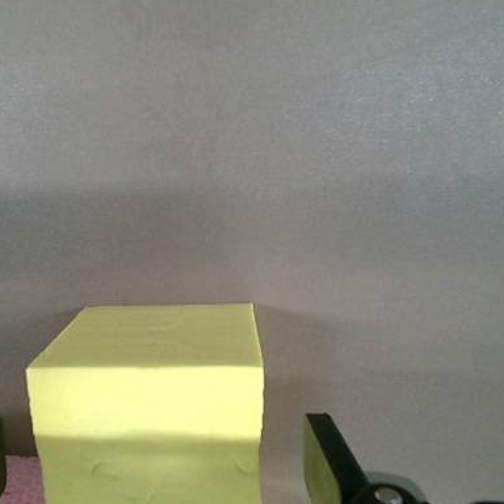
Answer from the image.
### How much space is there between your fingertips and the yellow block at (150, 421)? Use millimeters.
38 millimeters

